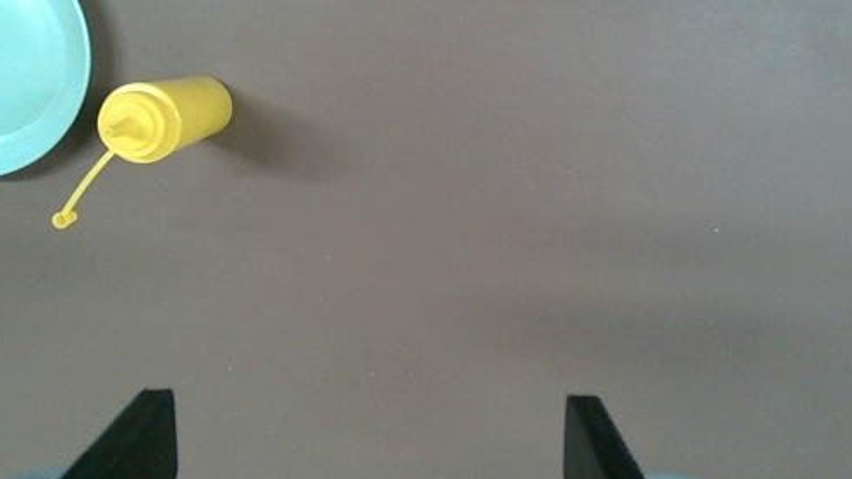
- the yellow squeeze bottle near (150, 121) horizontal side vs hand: left
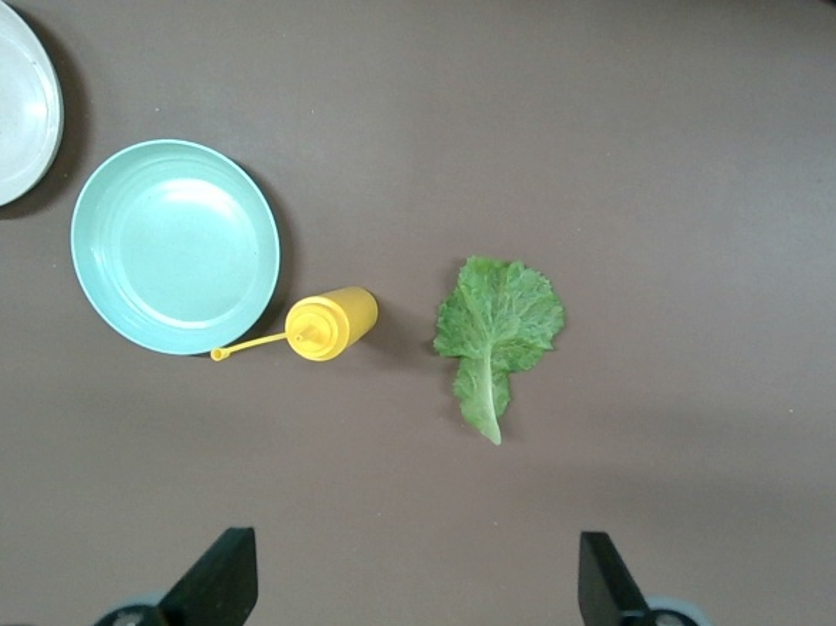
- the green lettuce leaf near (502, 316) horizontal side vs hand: right
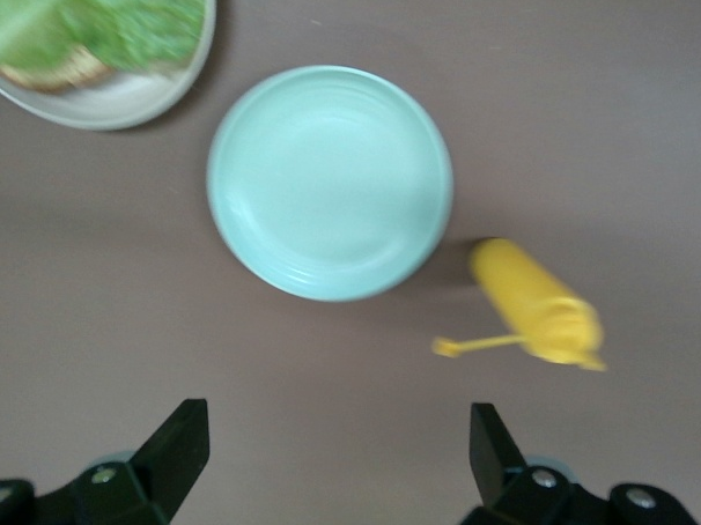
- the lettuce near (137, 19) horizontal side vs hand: left
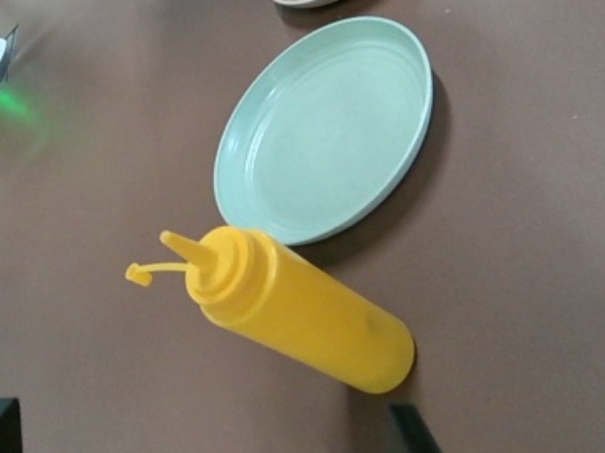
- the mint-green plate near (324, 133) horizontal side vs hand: right
